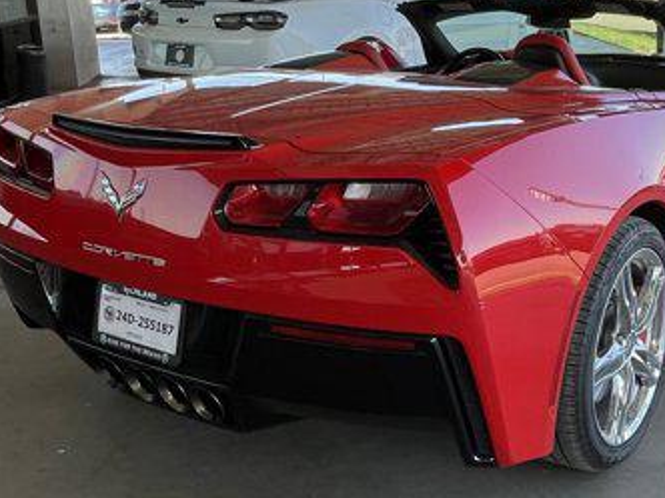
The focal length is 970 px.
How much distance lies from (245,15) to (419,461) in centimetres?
528

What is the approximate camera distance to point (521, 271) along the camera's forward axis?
7.14 feet

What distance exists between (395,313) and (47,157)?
3.73ft

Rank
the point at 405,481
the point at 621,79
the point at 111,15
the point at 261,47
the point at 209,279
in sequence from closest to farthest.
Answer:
the point at 209,279 → the point at 405,481 → the point at 621,79 → the point at 261,47 → the point at 111,15

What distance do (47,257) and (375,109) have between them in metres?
0.94

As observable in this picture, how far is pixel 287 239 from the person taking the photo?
217 cm

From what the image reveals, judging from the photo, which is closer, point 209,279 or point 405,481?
point 209,279

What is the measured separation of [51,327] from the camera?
9.25ft

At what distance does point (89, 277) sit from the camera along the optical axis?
255 cm

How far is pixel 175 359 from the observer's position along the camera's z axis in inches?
94.6

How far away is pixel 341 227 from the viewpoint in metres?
2.14

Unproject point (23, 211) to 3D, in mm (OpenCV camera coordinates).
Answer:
(-826, -105, 2701)

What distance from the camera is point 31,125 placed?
2828mm

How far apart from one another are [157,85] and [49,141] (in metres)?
0.58

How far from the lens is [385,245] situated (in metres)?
2.10

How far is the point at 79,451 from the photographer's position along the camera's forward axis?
301 cm

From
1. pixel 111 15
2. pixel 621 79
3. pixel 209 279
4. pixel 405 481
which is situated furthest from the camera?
pixel 111 15

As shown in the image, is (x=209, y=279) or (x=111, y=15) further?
(x=111, y=15)

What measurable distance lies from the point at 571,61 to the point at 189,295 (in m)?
1.46

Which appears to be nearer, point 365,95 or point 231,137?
point 231,137

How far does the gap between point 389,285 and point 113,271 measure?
0.75m

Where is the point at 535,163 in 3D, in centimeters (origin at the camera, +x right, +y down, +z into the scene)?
(48, -20, 227)

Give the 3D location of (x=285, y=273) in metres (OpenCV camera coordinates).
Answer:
(-0.10, 0.05, 2.16)
